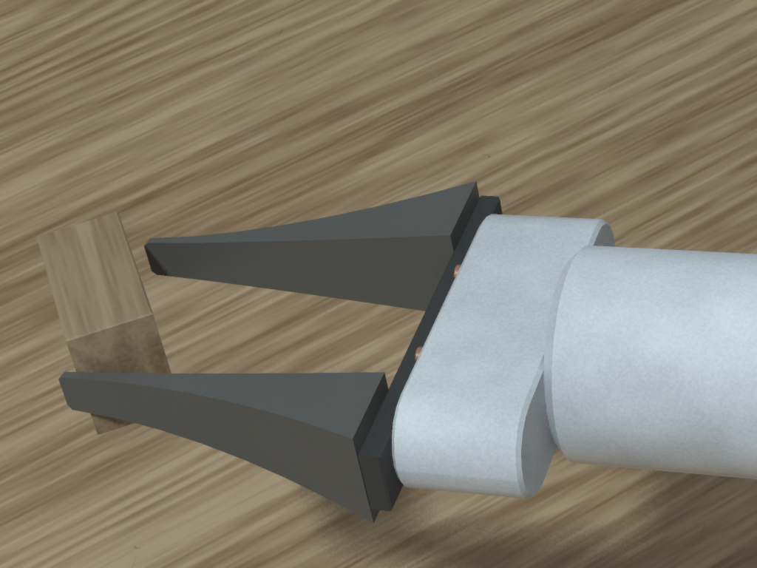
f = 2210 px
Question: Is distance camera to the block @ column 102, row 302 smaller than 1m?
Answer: Yes

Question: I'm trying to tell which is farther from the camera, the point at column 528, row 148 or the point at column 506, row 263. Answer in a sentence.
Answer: The farther one is the point at column 528, row 148.

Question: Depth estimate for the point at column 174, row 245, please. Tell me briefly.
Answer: 0.628m.

